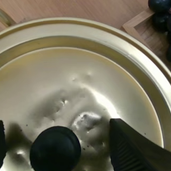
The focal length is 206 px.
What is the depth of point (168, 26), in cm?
18.2
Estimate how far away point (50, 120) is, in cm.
12.7
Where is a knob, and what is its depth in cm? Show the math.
Pixel: (55, 152)
Edges: (38, 135), (72, 169)
Apparent size = sqrt((72 - 38)^2 + (169 - 135)^2) = 48 px
Actual size: about 2.4 cm
Depth = focal length * actual size / apparent size = 206 * 2.4 / 48 = 10.3 cm
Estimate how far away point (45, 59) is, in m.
0.14
